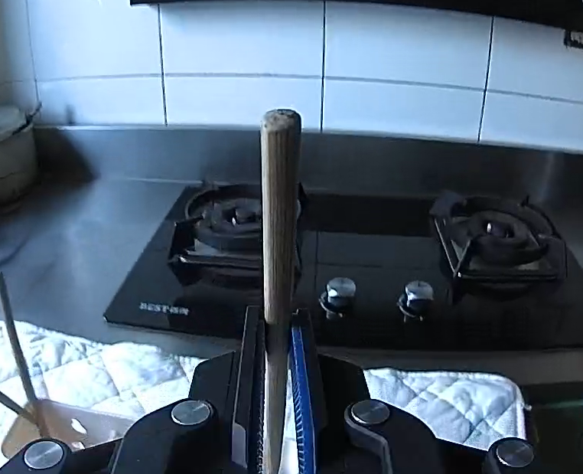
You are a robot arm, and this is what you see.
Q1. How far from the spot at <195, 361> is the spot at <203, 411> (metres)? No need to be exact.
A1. Approx. 0.48 m

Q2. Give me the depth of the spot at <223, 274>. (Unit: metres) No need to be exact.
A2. Approx. 0.70 m

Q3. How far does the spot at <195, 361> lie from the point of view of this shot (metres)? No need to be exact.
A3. Approx. 0.53 m

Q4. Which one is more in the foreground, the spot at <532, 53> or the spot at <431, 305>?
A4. The spot at <431, 305>

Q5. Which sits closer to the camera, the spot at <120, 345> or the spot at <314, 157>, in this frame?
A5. The spot at <120, 345>

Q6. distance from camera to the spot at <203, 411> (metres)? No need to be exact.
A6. Approx. 0.08 m

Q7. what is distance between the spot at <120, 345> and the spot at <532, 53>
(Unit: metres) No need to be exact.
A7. Approx. 0.89 m

